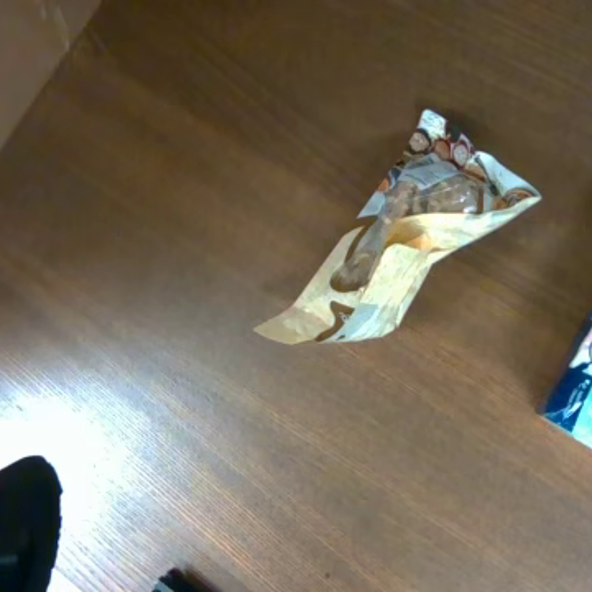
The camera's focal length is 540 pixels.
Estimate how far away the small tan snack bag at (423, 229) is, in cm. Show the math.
Real span ≈ 16.8 cm
Opposite edges: (336, 341), (483, 153)
Span in the image = √((483 − 336)² + (341 − 153)²) = 239 px
Distance = focal length × real span ÷ span in the image = 540 × 16.8 ÷ 239 = 38.0 cm
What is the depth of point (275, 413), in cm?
42.6
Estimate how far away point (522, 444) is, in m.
0.395
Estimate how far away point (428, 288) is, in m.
0.421
